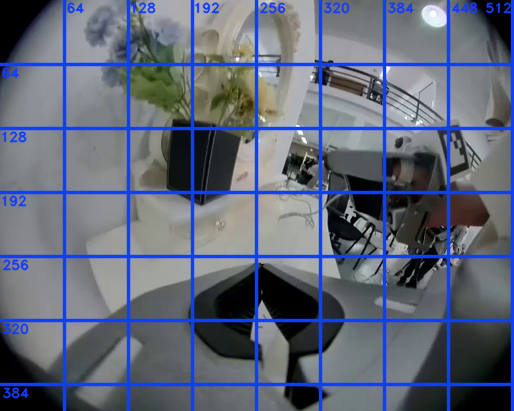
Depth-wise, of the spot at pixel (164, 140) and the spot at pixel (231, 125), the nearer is the spot at pixel (164, 140).
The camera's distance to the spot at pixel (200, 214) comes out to 7.4 in.
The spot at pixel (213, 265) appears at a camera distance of 8.5 in.
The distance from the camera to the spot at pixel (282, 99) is 22.1 in.
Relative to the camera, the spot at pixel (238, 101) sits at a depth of 8.4 in.
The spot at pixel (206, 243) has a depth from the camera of 9.9 in.
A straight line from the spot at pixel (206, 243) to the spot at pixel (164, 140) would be 8.4 in long.
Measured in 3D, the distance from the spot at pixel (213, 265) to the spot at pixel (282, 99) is 31.3 in.
